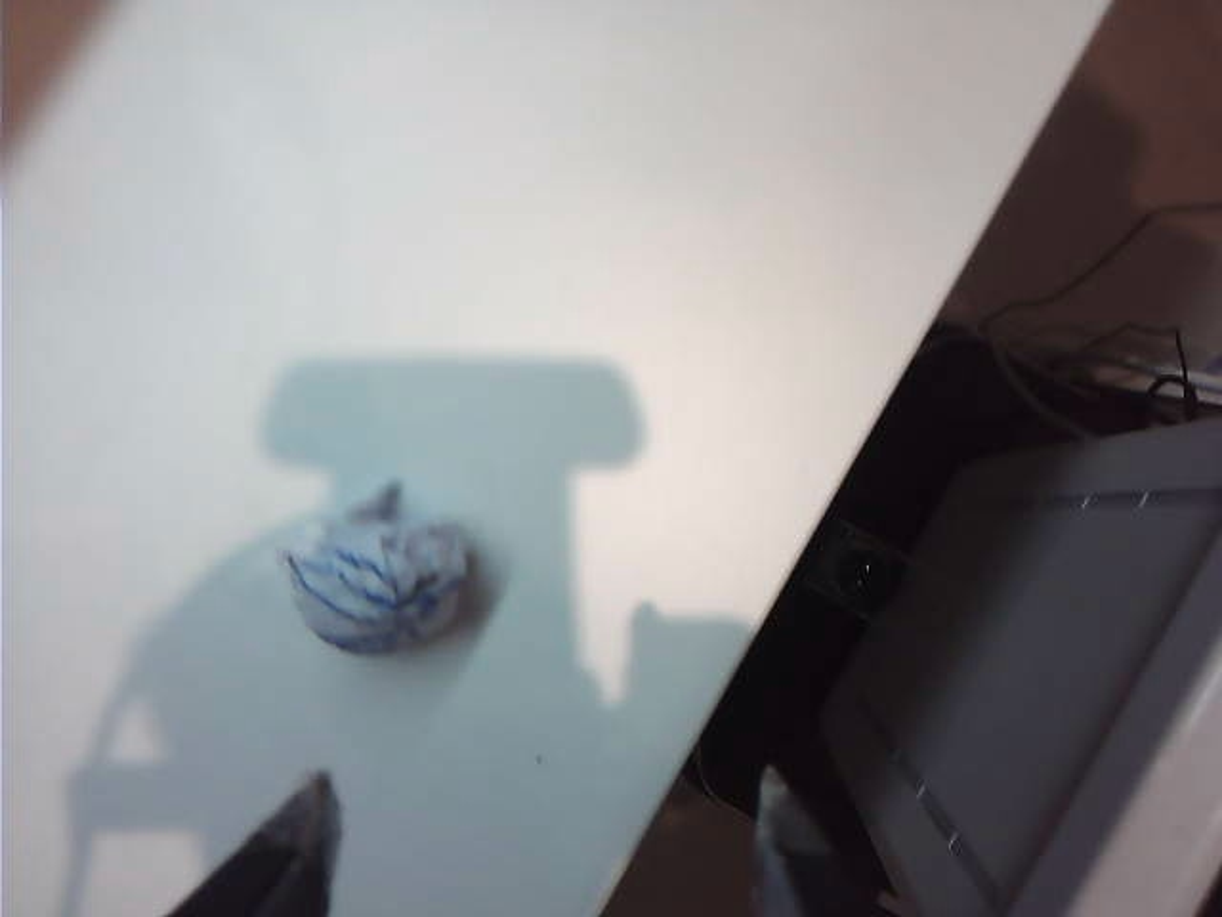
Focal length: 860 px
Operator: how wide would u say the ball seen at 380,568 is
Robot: My estimate is 1.5in.
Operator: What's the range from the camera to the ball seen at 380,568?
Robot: I'd say 7.3in.
